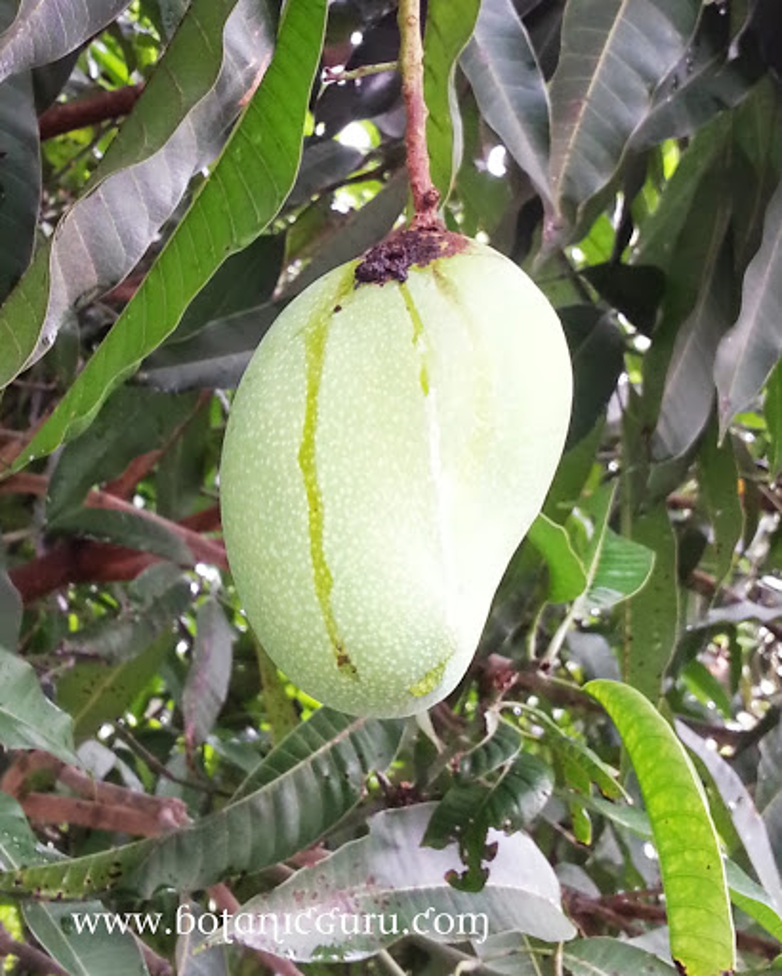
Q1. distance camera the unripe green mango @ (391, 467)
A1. Its depth is about 34.9 cm.

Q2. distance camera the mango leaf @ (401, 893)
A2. Its depth is about 46.6 cm.

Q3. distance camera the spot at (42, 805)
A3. Its depth is about 59.2 cm.

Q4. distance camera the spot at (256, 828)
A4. Its depth is about 48.9 cm.

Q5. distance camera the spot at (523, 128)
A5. Its depth is about 40.2 cm.

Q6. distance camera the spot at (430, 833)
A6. Its depth is about 46.6 cm.

